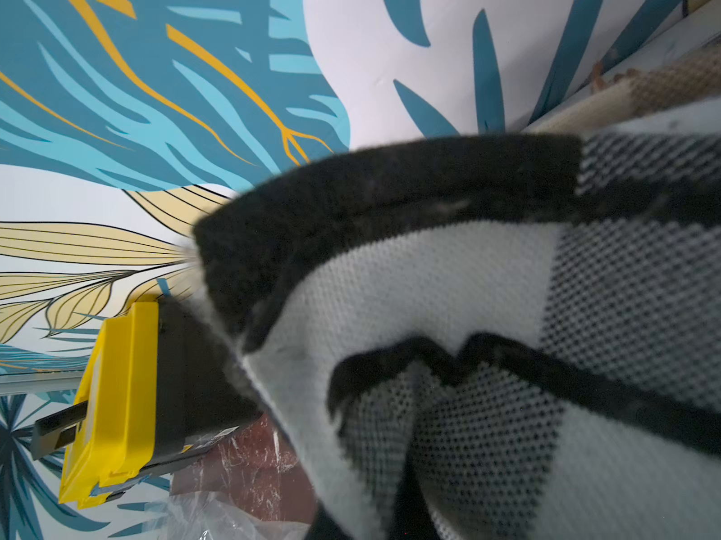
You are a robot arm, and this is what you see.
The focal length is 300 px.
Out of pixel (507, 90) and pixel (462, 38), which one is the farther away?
pixel (507, 90)
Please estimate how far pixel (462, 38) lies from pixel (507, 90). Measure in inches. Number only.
2.2
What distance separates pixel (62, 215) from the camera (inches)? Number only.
10.0
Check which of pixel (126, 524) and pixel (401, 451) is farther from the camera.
pixel (126, 524)
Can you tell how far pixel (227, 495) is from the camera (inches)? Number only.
18.8
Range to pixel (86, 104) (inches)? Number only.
6.9
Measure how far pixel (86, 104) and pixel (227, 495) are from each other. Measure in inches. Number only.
20.2
